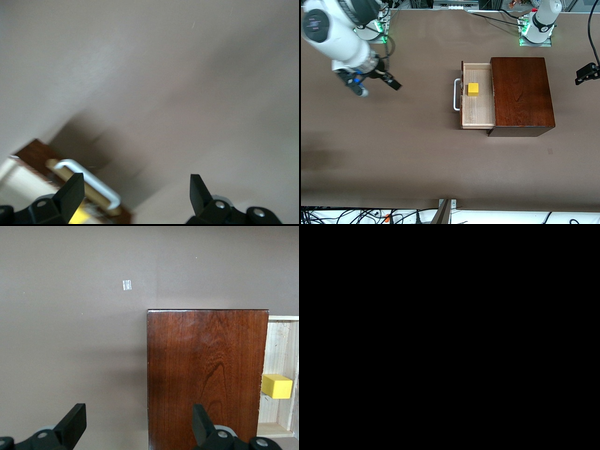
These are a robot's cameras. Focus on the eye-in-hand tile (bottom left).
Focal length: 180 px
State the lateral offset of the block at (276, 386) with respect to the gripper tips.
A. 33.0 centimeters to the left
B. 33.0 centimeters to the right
B. 33.0 centimeters to the right

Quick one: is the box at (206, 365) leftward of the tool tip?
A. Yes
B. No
B. No

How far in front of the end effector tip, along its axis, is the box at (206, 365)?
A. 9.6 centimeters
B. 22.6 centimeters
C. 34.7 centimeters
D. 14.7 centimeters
B. 22.6 centimeters

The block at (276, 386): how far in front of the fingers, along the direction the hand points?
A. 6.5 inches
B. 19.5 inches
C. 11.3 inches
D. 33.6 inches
C. 11.3 inches

